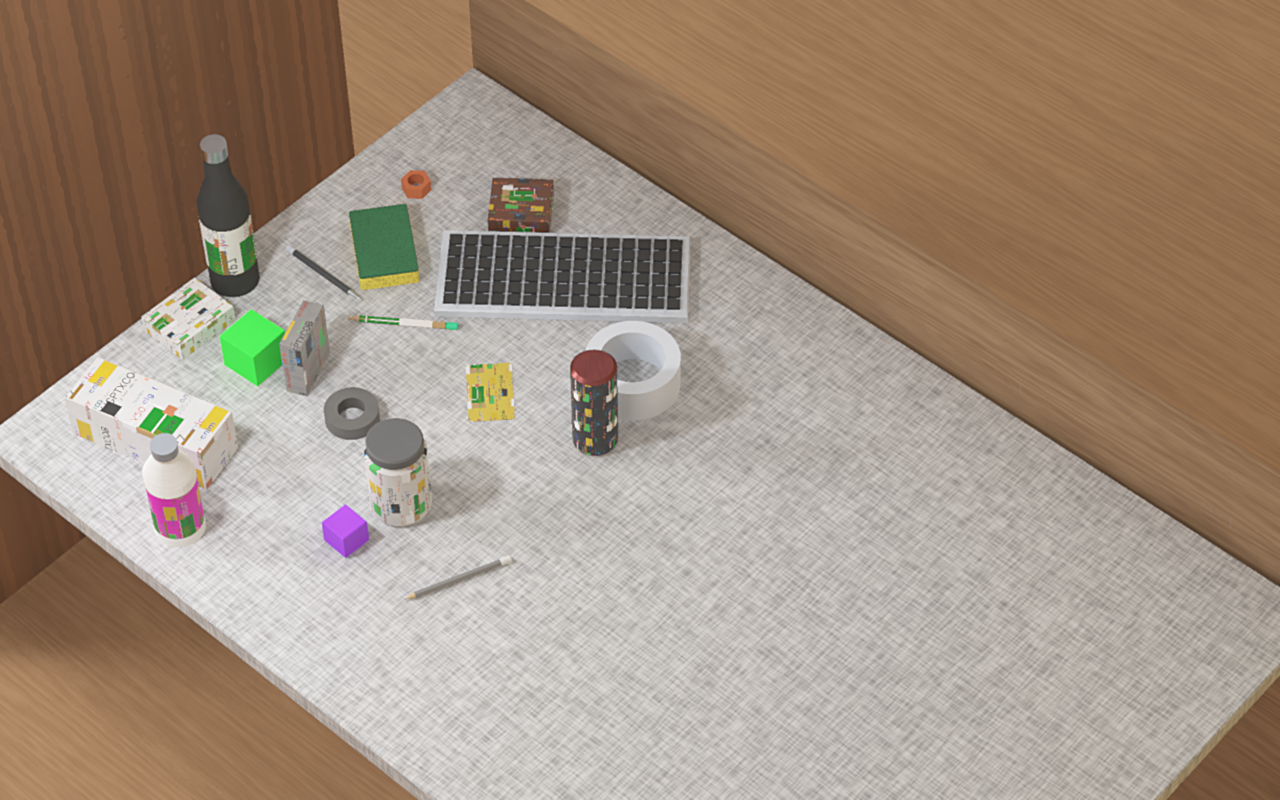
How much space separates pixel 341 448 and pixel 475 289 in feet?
0.898

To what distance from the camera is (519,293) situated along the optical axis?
11.769ft

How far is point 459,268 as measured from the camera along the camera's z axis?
3.614 metres

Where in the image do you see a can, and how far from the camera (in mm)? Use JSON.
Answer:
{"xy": [594, 402], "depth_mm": 3369}

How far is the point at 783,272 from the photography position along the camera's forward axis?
3.627 metres

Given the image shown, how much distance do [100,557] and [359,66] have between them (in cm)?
102.2

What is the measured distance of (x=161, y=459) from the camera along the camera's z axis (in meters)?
3.268

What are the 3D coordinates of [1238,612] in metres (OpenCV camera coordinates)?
(0.656, 0.233, 3.306)

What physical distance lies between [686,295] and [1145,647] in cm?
70.3

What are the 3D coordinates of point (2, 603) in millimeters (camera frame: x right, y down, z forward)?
(-878, 280, 4153)

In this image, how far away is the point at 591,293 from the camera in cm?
358.4

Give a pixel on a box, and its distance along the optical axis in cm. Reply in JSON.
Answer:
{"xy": [188, 318], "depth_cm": 354.7}

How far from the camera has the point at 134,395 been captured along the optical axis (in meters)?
3.421

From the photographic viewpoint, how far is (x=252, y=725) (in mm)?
4024

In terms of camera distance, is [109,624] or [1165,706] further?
[109,624]

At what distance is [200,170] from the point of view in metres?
3.977

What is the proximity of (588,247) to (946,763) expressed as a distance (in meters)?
0.822

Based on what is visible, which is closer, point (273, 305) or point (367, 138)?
point (273, 305)

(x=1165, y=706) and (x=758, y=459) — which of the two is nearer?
(x=1165, y=706)
